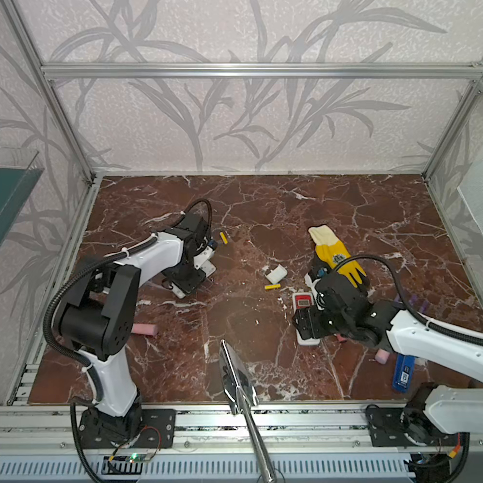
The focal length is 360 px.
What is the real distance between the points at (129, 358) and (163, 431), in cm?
18.6
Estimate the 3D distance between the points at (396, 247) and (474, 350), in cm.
59.5
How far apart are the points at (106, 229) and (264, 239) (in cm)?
48.8
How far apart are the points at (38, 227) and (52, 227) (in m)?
0.076
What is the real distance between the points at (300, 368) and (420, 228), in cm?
58.3
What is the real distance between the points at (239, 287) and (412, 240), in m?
0.546
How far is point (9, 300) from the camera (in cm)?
87.5
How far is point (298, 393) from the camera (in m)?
0.808
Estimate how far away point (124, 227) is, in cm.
110.7
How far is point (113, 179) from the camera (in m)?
1.253
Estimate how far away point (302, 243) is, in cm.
106.9
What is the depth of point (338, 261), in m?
0.994
